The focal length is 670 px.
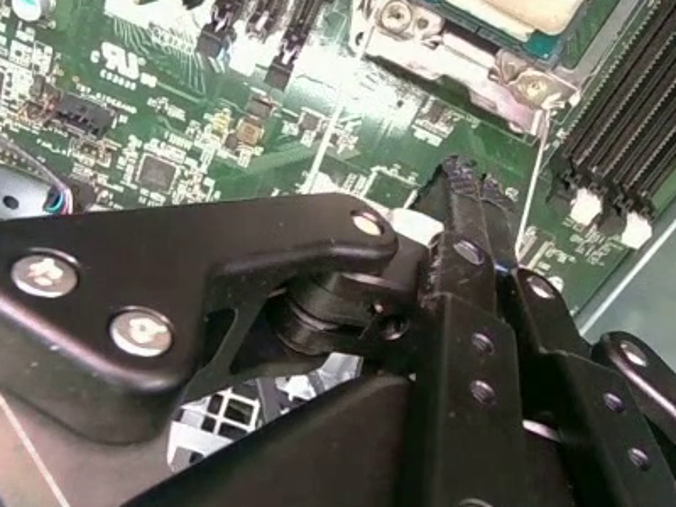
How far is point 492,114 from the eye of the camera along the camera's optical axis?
210 mm

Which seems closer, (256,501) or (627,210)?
(256,501)

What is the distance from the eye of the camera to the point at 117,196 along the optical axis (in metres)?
0.24

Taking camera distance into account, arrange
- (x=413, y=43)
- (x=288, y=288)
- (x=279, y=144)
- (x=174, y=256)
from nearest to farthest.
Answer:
(x=174, y=256)
(x=288, y=288)
(x=413, y=43)
(x=279, y=144)

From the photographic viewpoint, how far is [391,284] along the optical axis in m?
0.11

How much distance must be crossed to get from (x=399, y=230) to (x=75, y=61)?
13.8 centimetres

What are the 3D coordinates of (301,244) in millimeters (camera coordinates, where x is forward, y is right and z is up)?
(101, -5, 1)

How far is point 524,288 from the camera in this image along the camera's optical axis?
4.85 inches

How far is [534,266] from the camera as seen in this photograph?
242 millimetres

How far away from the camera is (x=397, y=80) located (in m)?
0.21

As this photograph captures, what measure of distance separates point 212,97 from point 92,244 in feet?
0.48

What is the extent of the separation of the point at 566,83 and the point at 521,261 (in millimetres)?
70

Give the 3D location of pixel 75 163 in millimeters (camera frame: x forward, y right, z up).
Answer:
(237, -88, 31)

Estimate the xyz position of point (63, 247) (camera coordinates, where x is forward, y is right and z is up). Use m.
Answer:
(0.078, -0.030, 0.001)

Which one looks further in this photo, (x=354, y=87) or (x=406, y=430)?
(x=354, y=87)

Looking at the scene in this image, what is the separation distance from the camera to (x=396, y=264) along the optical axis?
0.12 metres

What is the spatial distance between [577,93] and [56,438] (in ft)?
0.58

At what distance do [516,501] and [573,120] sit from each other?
167 millimetres

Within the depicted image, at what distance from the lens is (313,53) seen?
0.21 meters

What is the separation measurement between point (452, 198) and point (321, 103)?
0.08 metres

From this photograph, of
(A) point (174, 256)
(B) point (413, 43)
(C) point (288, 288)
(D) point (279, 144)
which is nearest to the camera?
(A) point (174, 256)

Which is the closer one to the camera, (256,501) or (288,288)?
(256,501)

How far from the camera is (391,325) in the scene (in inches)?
4.50
